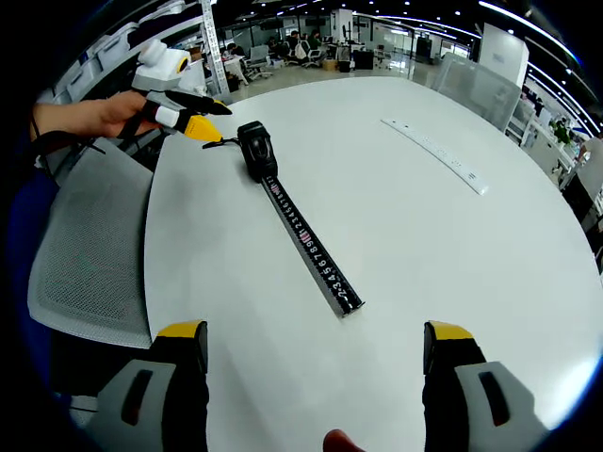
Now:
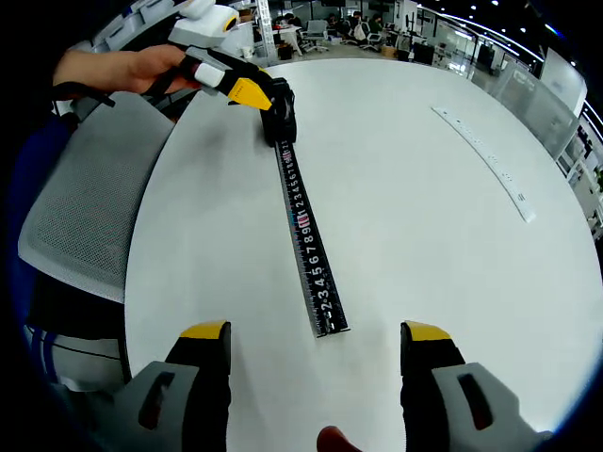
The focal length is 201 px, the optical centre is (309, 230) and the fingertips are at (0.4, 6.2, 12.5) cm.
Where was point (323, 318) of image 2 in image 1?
[343, 302]
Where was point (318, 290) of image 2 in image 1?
[332, 283]
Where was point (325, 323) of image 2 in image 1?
[345, 305]
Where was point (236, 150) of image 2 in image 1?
[226, 190]
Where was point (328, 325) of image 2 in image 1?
[347, 306]
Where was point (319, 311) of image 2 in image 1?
[338, 298]
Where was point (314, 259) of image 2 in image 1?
[322, 263]
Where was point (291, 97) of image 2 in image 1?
[268, 138]
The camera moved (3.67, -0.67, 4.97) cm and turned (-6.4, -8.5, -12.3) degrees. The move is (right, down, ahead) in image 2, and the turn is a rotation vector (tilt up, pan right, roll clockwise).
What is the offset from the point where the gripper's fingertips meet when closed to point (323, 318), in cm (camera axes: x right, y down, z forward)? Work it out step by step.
In image 1: (343, 302)
Lens distortion: small
With the camera's turn undone = (343, 302) rotated by (6.4, 8.5, 12.3) degrees = (359, 288)
Parallax in x = 359 - 323 = 36 px
Pixels from centre = 359 - 309 = 50 px
Depth = (focal length × move right - pixels from centre × move ahead) / parallax = (201 × 3.67 - 50 × 4.97) / 36 = (737.67 - 248.5) / 36 = 489.17 / 36 = 13.6 cm
Right of the camera ≈ 1.0 cm
Down from the camera ≈ 6.4 cm
Offset = (right, down, depth) - fingertips = (1.0, 6.4, 13.6) - (0.4, 6.2, 12.5) = (0.6, 0.2, 1.1) cm
Would the fingertips close on that exact spot? maybe
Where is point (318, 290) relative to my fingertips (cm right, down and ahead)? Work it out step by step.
In image 1: (332, 283)
Lens distortion: small
With the camera's turn undone = (332, 283) rotated by (6.4, 8.5, 12.3) degrees = (352, 268)
Parallax in x = 352 - 318 = 34 px
Pixels from centre = 352 - 309 = 43 px
Depth = (focal length × move right - pixels from centre × move ahead) / parallax = (201 × 3.67 - 43 × 4.97) / 34 = (737.67 - 213.71) / 34 = 523.96 / 34 = 15.4 cm
Right of the camera ≈ 0.8 cm
Down from the camera ≈ 4.8 cm
Offset = (right, down, depth) - fingertips = (0.8, 4.8, 15.4) - (0.4, 6.2, 12.5) = (0.4, -1.4, 2.9) cm
Would the fingertips close on that exact spot? no
